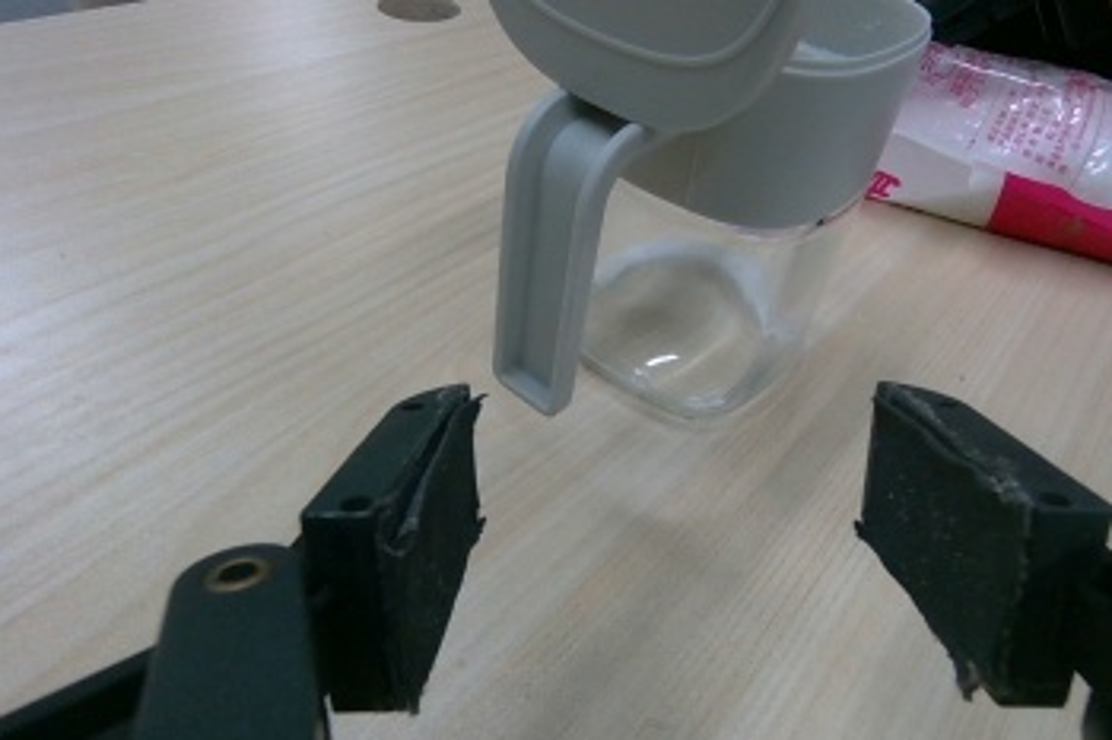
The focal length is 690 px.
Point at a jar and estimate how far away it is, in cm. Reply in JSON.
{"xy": [710, 303], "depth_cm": 24.5}
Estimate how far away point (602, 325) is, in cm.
23.0
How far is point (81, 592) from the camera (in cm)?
14.7
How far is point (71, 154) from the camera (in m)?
0.26
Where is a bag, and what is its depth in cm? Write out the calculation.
Position in the image: (1040, 144)
Edge pixels: (1051, 247), (1095, 78)
Apparent size = √((1095 − 1051)² + (247 − 78)²) = 175 px
True size ≈ 7.0 cm
Distance = focal length × true size ÷ apparent size = 690 × 7.0 ÷ 175 = 27.6 cm
